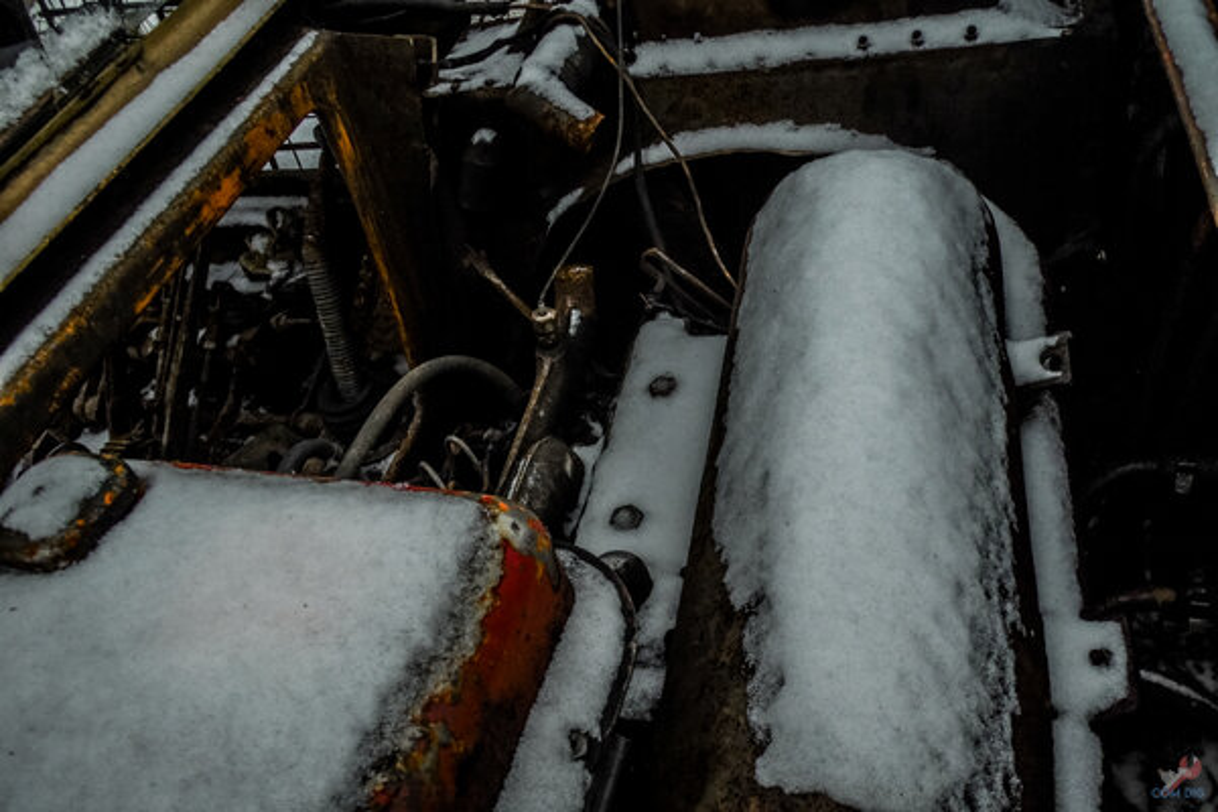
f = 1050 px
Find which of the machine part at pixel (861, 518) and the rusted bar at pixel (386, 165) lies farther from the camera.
the rusted bar
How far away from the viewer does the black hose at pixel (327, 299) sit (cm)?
roughly 134.0 cm
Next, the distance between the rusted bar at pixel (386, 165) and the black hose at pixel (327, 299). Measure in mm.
roughly 207 mm
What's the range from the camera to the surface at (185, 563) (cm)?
roughly 70.0 cm
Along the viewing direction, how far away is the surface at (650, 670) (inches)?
roughly 33.1 in
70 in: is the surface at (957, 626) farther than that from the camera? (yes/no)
no
